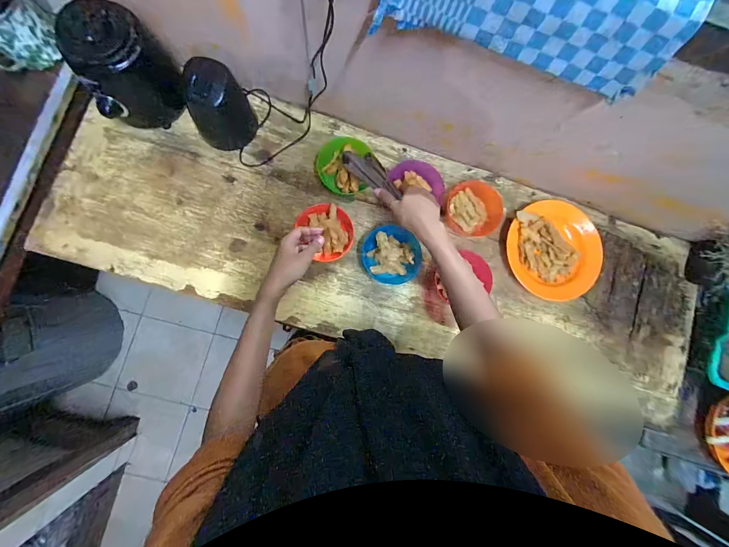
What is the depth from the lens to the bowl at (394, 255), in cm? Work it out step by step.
Opposite edges: (359, 255), (423, 255)
Actual size across the line of sight: about 12.9 cm
Size in the image = 423 - 359 = 64 px
Focal length: about 310 px
Depth = focal length * actual size / size in the image = 310 * 12.9 / 64 = 62.5 cm
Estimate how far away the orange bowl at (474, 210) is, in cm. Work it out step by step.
Opposite edges: (443, 209), (504, 209)
Actual size across the line of sight: about 12.8 cm
Size in the image = 504 - 443 = 61 px
Depth = focal length * actual size / size in the image = 310 * 12.8 / 61 = 65.0 cm
